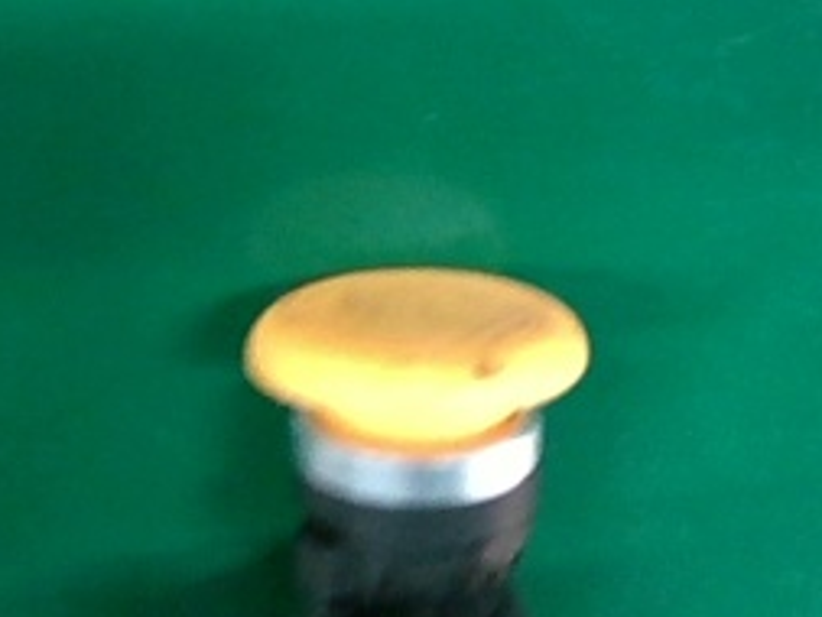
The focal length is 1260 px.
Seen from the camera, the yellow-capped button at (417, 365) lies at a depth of 5.7 inches.
